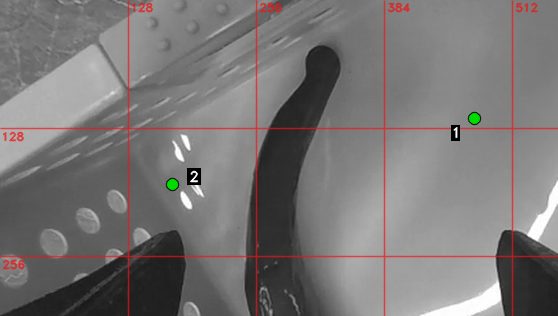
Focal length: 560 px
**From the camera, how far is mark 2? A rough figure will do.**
About 0.20 m.

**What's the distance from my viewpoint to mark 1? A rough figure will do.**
Its depth is about 0.17 m.

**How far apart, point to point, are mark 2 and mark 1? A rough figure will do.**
Roughly 0.10 m in a straight line.

